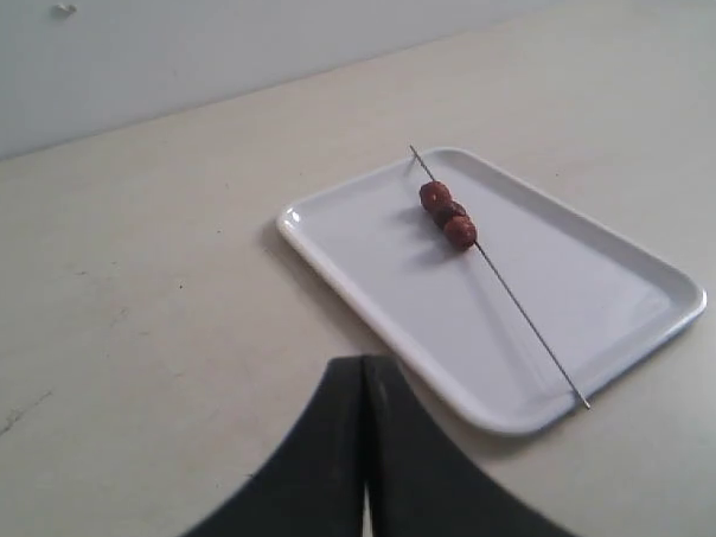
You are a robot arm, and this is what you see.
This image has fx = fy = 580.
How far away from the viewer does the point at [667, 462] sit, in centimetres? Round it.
around 29 cm

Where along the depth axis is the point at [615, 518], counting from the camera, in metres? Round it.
around 0.27 m

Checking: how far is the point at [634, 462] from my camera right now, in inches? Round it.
around 11 in

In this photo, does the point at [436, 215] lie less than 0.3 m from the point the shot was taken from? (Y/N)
N

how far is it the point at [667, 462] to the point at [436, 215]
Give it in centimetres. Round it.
around 22 cm

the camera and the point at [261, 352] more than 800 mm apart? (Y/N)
N

